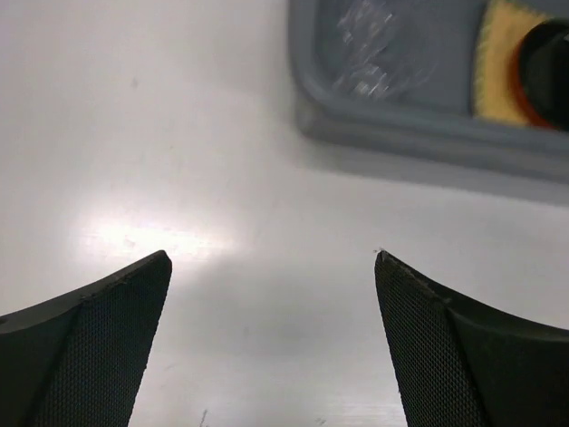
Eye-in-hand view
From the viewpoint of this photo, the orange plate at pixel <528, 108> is 42.7 centimeters away.
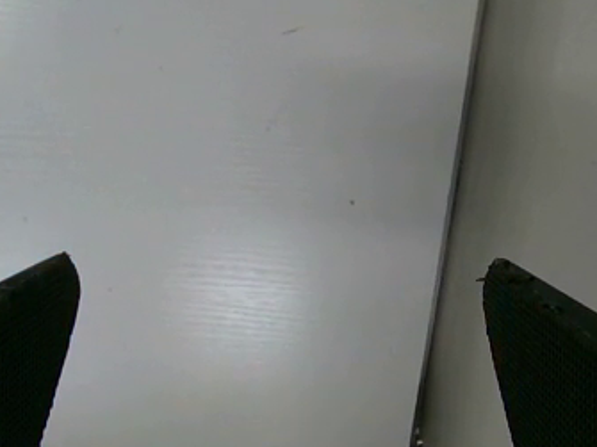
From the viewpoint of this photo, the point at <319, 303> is 45.9 centimeters away.
